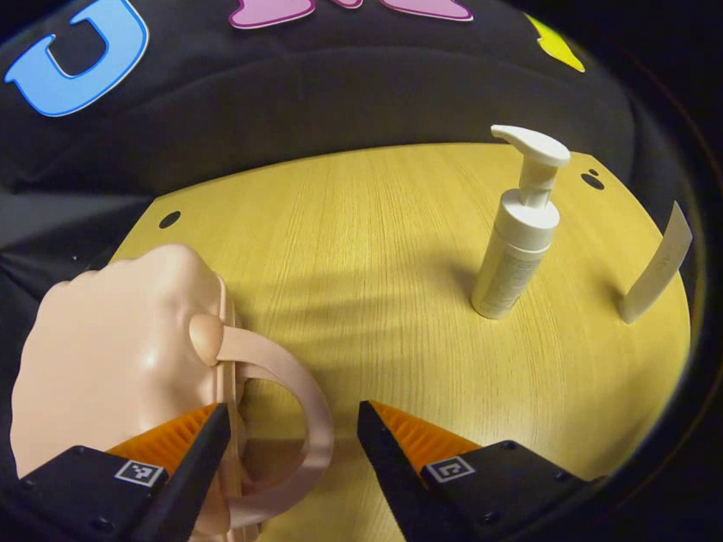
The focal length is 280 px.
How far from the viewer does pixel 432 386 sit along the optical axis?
0.739 feet

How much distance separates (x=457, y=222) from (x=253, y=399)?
33.5cm

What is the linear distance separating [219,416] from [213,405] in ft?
0.051

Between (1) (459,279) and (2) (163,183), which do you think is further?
(2) (163,183)

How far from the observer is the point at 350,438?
19.9 centimetres

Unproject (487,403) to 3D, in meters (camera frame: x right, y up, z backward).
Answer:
(0.122, -0.128, -0.206)

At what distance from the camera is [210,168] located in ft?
1.609

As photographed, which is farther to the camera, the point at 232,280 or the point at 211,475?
the point at 232,280

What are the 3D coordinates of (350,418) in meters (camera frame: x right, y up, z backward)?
(-0.002, -0.145, -0.213)

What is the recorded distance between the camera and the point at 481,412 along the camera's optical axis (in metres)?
0.201

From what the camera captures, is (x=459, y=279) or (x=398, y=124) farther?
(x=398, y=124)

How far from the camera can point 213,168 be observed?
0.494 m

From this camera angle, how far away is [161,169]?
455 mm

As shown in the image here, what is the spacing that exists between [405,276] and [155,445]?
0.282m

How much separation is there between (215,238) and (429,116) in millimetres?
450

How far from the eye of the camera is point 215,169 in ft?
1.631

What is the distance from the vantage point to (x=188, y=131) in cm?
38.1
